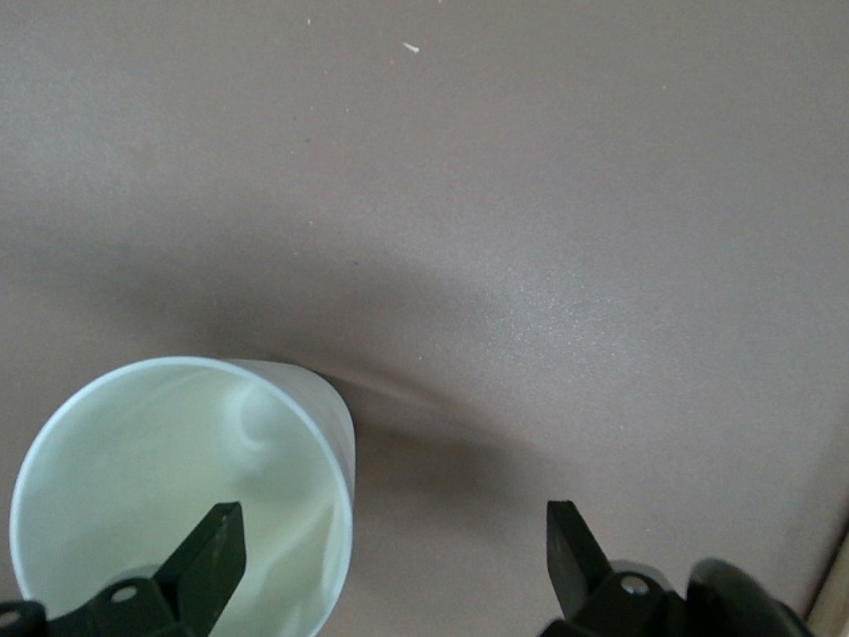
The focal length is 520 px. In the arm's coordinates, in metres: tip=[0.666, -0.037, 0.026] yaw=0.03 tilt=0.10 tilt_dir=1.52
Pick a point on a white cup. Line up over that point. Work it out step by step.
White cup: pixel (163, 438)
Spot straight below the gripper: (397, 480)
Offset right in the picture ≈ -0.073 m
Offset up in the picture ≈ 0.022 m
Picture right, in the arm's axes = (cos(yaw), sin(yaw)) = (cos(0.03), sin(0.03)) = (1.000, 0.030)
Picture up, in the arm's axes = (-sin(yaw), cos(yaw)) = (-0.030, 1.000)
Move = offset right · picture right + offset up · picture up = -0.073 · (1.000, 0.030) + 0.022 · (-0.030, 1.000) = (-0.074, 0.020) m
Target = tip + move = (0.666, -0.037) + (-0.074, 0.020) = (0.592, -0.017) m
Distance to move = √((-0.074)² + 0.020²) = 0.077 m
Lined up before the move (within 0.02 m)? 0.077 ≥ 0.02, so no
